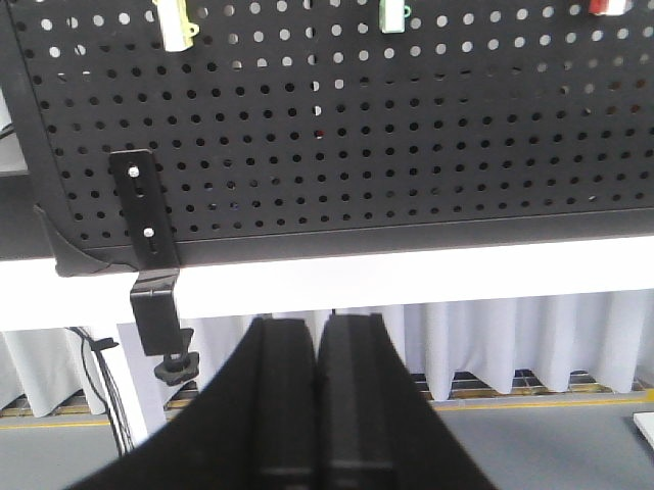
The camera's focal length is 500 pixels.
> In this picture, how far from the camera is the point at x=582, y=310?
Its depth is about 127.1 cm.
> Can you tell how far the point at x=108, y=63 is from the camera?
Roughly 32.0 cm.
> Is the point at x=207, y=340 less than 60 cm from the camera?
Nope
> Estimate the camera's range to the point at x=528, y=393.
Estimated at 133.8 cm.
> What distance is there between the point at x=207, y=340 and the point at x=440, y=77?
Best guess: 112.8 cm.
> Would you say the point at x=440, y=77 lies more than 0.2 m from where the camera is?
Yep
